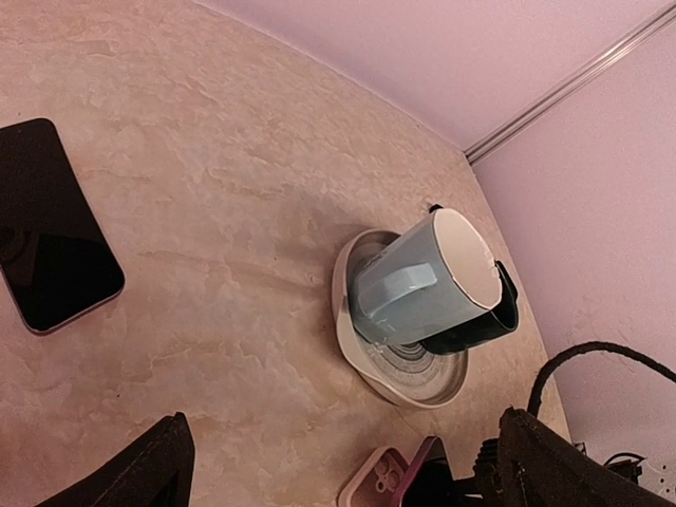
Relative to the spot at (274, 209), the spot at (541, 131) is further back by 17.6 inches.
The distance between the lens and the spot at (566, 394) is 25.3 inches.
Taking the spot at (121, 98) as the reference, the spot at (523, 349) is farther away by 11.6 inches.
